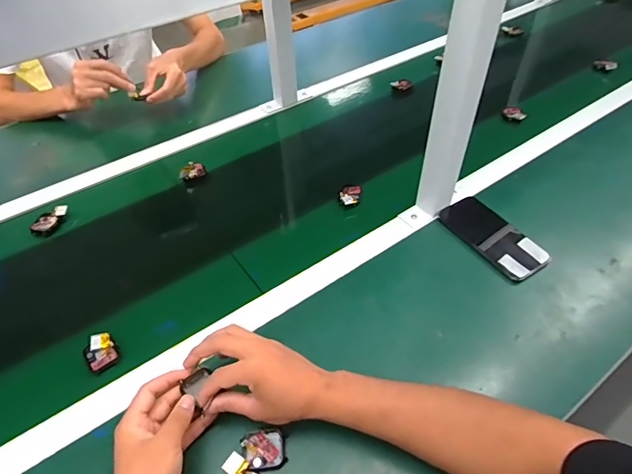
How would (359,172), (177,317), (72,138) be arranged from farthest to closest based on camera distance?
(359,172), (72,138), (177,317)

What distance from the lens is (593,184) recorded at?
67.0cm

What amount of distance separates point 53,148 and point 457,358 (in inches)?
33.74

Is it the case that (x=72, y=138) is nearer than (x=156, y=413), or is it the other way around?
(x=156, y=413)

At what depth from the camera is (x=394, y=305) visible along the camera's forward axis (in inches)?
21.02

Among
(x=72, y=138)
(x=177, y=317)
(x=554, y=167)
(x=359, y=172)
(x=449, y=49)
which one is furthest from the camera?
(x=359, y=172)

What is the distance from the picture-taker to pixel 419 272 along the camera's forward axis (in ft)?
1.832

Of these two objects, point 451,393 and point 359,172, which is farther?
point 359,172

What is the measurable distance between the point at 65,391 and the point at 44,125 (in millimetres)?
644

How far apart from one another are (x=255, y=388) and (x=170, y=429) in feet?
0.287

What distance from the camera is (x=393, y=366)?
19.63 inches

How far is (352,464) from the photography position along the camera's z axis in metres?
0.422

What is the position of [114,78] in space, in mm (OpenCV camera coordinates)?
(-392, -309, 808)

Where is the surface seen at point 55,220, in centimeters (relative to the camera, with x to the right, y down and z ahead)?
(-42.2, -2.6, 67.2)

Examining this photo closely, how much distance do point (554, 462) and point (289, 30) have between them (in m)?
0.773

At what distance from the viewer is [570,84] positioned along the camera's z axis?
3.336ft

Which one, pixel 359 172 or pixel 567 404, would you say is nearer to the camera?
pixel 567 404

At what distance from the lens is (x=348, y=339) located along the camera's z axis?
518 millimetres

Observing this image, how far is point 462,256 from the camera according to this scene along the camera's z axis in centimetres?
58.3

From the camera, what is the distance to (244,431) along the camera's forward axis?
43.9 centimetres

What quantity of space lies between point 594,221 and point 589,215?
0.038ft

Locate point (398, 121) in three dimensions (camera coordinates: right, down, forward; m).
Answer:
(0.197, -0.275, 0.986)

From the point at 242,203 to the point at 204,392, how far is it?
867 millimetres
